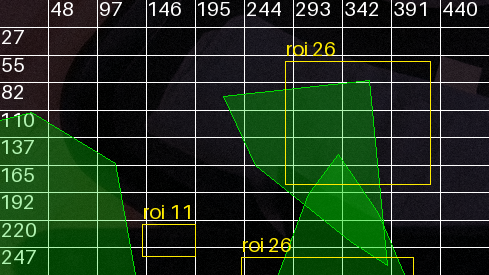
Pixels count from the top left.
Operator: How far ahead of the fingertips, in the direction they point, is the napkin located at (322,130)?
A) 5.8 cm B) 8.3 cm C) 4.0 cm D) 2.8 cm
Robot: C)
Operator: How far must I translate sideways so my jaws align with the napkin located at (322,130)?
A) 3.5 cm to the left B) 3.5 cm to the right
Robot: B)
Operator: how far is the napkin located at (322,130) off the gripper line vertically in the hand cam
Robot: 0.9 cm up
